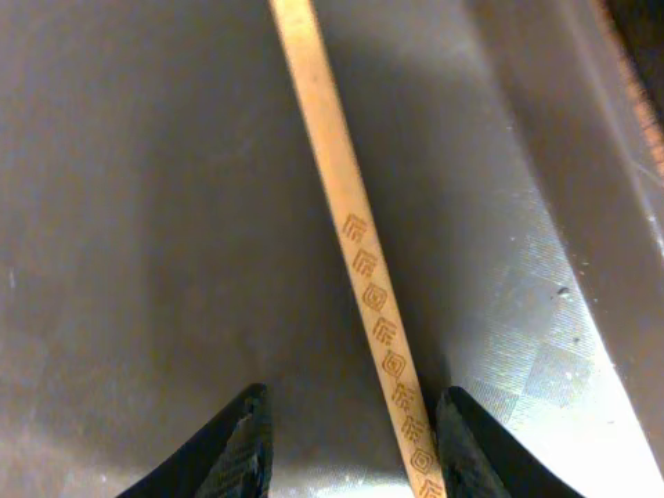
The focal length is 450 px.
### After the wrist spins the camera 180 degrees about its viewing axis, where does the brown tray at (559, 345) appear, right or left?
left

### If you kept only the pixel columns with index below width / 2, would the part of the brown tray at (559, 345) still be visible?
no

